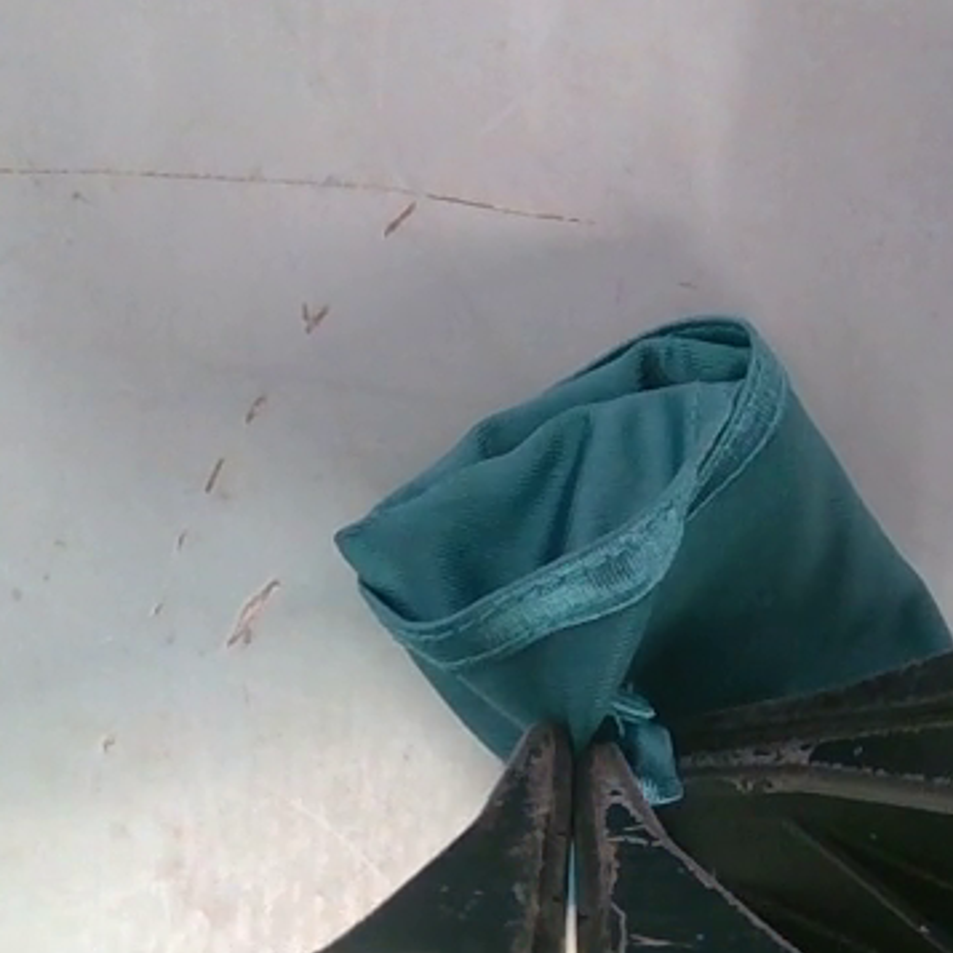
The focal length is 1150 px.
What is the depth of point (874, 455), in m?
0.206
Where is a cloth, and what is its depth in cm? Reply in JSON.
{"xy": [636, 572], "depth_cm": 14.1}
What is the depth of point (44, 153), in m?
0.148
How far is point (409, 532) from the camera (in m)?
0.152
